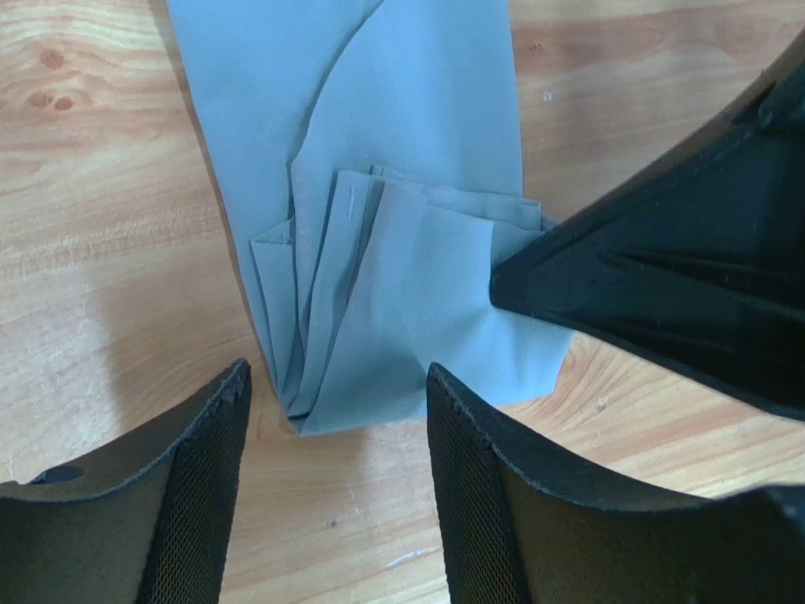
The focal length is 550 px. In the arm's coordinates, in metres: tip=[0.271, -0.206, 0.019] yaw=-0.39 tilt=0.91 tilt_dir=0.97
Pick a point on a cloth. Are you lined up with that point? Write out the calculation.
Cloth: pixel (352, 91)
Going straight down, the gripper lands at: (336, 376)
Error right in the picture ≈ 0.005 m
Error up in the picture ≈ 0.080 m
Picture right, in the arm's axes = (cos(yaw), sin(yaw)) = (cos(-0.39), sin(-0.39)) = (0.925, -0.380)
Picture up, in the arm's axes = (-sin(yaw), cos(yaw)) = (0.380, 0.925)
Move = error right × picture right + error up × picture up = 0.005 × (0.925, -0.380) + 0.080 × (0.380, 0.925) = (0.035, 0.072) m
New position = tip + move = (0.271, -0.206) + (0.035, 0.072) = (0.306, -0.134) m
Length of the move = √(0.035² + 0.072²) = 0.080 m
Lined up (within 0.02 m)? 0.080 ≥ 0.02, so no
